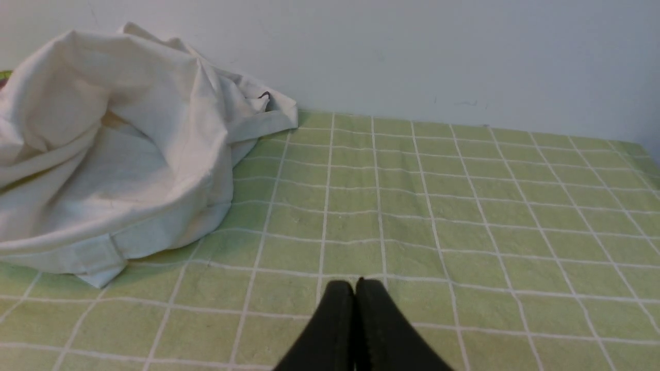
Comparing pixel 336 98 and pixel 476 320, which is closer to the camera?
pixel 476 320

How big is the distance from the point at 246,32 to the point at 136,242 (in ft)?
0.983

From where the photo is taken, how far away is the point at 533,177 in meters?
0.523

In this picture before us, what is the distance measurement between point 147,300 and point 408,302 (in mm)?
189

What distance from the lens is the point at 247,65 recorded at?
560 millimetres

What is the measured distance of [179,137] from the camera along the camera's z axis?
43.1 cm

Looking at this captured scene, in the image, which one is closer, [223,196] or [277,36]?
[223,196]

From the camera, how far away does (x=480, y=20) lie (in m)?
0.512

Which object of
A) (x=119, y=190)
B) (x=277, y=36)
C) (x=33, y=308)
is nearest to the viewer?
(x=33, y=308)

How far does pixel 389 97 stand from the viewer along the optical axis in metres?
0.582

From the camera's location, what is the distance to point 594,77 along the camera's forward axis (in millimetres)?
554

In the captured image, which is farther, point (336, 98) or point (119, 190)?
point (336, 98)

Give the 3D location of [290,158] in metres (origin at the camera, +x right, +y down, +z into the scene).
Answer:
(-0.042, -0.035, 0.498)

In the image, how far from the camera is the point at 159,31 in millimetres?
535

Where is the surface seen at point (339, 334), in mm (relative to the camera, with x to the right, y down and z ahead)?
(2, 27, 88)

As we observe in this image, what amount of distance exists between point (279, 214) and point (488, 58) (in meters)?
0.312

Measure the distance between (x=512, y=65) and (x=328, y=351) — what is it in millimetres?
539

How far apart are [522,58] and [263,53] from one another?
0.981 feet

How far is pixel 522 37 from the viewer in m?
0.524

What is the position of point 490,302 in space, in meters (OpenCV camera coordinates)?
(0.125, 0.087, 0.366)

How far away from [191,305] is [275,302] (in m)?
0.059

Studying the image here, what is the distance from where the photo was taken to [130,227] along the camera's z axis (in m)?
0.319

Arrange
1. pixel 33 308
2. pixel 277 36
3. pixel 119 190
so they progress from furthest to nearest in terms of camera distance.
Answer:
1. pixel 277 36
2. pixel 119 190
3. pixel 33 308
